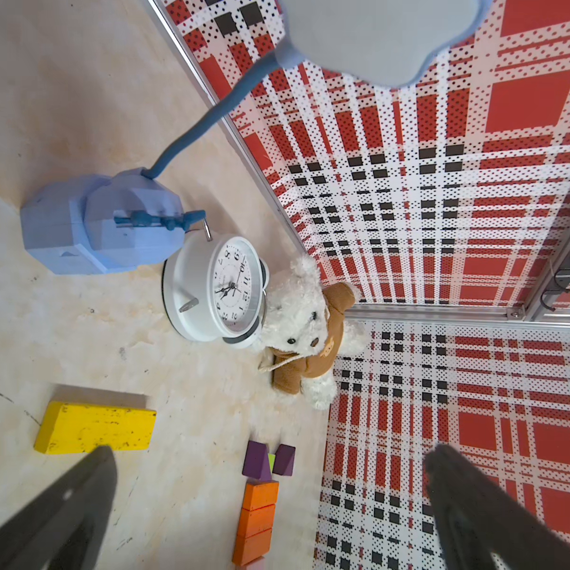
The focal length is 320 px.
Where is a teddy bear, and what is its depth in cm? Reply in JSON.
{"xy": [308, 333], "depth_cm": 43.4}
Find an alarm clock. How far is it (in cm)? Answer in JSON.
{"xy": [213, 281], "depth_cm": 29.7}
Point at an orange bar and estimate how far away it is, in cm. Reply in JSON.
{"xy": [257, 519], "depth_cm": 45.0}
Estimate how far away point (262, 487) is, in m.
0.461
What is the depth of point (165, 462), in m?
0.312
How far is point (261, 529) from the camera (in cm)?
45.6
